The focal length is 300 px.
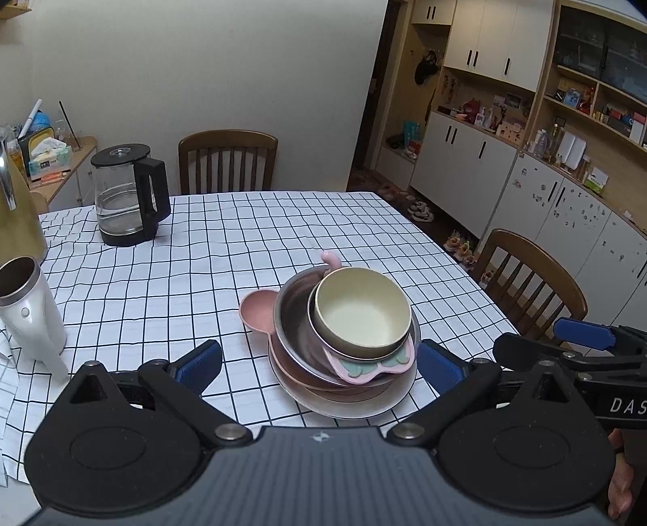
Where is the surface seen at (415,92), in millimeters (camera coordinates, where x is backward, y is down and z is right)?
(-2786, -1920, 1039)

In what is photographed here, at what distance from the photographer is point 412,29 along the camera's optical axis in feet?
7.503

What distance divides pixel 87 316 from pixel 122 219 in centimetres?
20.8

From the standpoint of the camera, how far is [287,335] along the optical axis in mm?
329

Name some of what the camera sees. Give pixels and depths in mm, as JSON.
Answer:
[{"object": "round pale yellow bowl", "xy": [359, 309], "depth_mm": 370}, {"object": "shiny metal bowl", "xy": [297, 323], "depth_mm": 344}, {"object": "black handle", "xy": [161, 191], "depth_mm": 472}, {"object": "big flat pale plate", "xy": [344, 404], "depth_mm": 325}, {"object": "table", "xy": [250, 251], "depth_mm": 576}, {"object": "brown wooden chair", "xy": [233, 161], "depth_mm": 1297}]

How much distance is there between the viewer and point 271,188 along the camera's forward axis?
4.786ft

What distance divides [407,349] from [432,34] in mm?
3376

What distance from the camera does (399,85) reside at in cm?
270.0

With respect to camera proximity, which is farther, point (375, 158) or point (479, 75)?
point (375, 158)

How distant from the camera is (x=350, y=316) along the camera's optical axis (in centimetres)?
36.1

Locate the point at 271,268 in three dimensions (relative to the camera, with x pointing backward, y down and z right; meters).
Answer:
(-0.545, -0.001, -0.088)

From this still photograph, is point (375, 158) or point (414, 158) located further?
point (375, 158)

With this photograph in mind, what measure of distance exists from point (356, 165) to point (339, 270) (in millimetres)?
3247

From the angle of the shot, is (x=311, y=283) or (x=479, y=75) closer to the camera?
(x=311, y=283)

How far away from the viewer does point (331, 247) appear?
25.11 inches

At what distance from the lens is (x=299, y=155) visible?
1408mm

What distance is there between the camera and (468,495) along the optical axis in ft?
0.123

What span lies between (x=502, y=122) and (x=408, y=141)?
1.094 m
